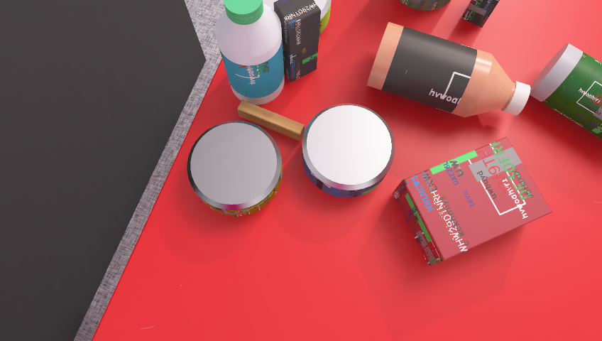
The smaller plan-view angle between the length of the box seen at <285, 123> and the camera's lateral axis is 24°.
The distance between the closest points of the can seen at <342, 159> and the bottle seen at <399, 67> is 2.6cm.
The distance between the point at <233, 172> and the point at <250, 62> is 9.6cm.
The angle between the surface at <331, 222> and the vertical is 90°.
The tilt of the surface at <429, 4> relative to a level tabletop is 90°.
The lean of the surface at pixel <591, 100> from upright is 42°.
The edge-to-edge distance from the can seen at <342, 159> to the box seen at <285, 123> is 0.4cm.
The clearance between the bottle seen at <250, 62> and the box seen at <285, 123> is 0.5cm.
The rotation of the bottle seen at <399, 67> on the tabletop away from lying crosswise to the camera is 20°.
